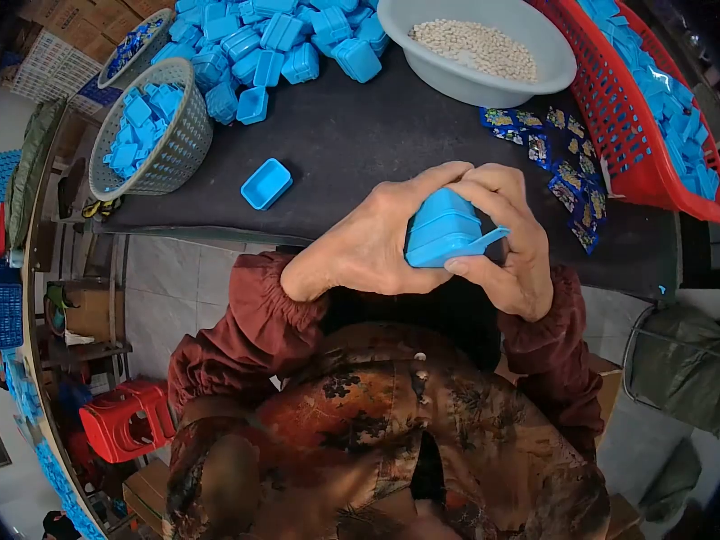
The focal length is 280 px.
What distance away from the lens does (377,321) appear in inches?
14.57

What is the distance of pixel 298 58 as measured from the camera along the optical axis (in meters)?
0.285

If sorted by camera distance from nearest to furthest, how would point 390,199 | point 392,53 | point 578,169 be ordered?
point 390,199
point 578,169
point 392,53

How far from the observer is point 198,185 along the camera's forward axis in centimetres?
33.2

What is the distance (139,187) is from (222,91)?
6.91 inches

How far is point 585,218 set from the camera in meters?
0.262

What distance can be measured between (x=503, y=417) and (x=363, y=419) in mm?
124

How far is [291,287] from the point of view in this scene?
0.670ft

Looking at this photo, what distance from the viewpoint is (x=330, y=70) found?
316mm

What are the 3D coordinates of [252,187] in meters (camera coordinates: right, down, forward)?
(-0.125, -0.098, 0.297)

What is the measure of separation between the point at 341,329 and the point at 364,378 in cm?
14.0

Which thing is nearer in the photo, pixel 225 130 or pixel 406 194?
pixel 406 194

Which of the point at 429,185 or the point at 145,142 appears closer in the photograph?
the point at 429,185

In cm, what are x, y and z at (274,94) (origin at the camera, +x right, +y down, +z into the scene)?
(-12.1, -25.6, 32.8)

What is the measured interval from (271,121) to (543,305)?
0.375 metres

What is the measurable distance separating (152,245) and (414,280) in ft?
5.079

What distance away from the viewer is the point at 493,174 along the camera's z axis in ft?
0.571

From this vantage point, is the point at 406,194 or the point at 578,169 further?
the point at 578,169

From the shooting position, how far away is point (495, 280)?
0.174 m

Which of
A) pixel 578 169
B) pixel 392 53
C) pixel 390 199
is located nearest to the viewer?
pixel 390 199

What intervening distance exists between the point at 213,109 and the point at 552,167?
45.6 cm

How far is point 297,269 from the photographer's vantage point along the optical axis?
202 millimetres

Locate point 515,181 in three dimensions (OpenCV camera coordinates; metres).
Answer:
(0.115, -0.066, 0.174)
